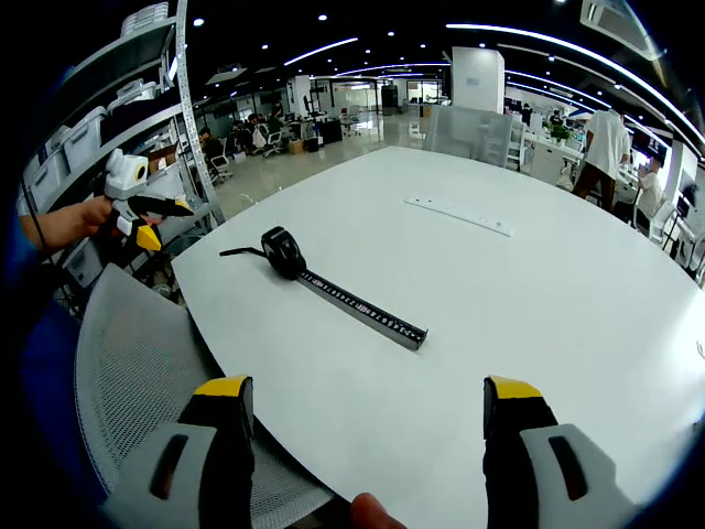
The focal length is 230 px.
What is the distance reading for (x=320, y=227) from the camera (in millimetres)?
554

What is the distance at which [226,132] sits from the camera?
474.4cm

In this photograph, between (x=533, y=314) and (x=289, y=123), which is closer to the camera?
(x=533, y=314)

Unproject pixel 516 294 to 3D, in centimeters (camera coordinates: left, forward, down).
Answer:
(-27.1, 34.7, 4.3)

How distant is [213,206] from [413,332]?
1.150 metres

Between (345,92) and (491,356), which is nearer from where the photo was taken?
(491,356)

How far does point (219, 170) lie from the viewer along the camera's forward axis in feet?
13.357

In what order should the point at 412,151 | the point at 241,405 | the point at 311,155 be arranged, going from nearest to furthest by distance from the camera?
the point at 241,405 → the point at 412,151 → the point at 311,155

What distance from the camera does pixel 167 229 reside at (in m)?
0.867

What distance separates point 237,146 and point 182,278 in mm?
6216

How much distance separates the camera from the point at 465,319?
327 mm

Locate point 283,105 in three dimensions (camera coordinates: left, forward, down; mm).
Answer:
(2257, 5242, -4748)

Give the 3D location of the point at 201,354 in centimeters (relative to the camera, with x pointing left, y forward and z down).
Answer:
(28.5, 32.3, 14.9)

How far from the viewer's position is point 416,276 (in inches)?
15.89

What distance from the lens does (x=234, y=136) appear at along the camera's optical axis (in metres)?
4.678

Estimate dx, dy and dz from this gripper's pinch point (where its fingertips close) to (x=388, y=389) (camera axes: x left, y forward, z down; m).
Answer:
(-0.028, 0.137, 0.086)

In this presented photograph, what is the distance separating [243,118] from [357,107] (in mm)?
3191

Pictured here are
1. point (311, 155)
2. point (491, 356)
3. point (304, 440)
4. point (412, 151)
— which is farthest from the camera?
point (311, 155)

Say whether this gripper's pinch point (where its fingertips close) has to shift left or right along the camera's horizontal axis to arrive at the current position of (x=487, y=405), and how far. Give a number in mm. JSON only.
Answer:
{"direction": "right", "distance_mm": 57}

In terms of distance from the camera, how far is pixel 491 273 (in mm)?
390

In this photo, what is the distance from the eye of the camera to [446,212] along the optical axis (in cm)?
56.6

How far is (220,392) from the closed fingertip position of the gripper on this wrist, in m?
0.081

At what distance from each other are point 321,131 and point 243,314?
541.1cm

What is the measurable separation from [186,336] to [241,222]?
418 millimetres

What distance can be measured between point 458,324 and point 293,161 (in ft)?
15.326

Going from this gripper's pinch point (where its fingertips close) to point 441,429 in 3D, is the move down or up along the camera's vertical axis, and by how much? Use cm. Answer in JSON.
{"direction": "down", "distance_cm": 12.3}

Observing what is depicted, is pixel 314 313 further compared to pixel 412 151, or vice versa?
pixel 412 151
